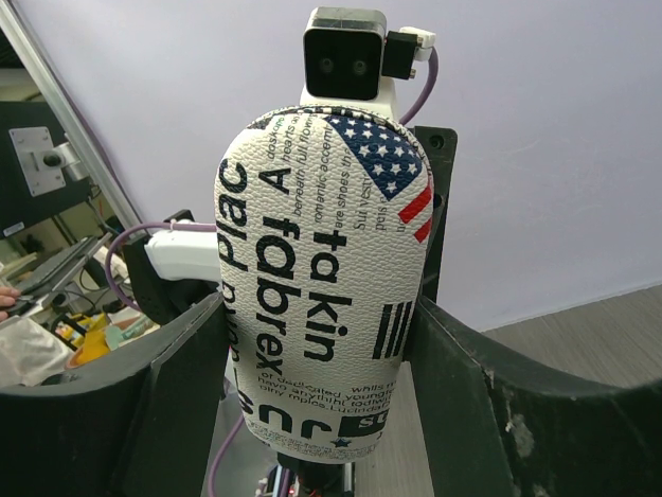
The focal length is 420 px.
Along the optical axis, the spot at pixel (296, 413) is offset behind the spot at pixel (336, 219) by 34 mm.
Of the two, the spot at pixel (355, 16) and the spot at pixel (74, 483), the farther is the spot at pixel (355, 16).
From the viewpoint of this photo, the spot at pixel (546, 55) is 640 mm away.
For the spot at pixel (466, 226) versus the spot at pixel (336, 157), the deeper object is the spot at pixel (466, 226).
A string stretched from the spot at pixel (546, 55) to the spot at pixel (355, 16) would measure 553 mm.
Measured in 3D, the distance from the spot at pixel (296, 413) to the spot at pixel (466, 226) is 681 mm.
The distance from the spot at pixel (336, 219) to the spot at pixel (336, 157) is 16 mm.
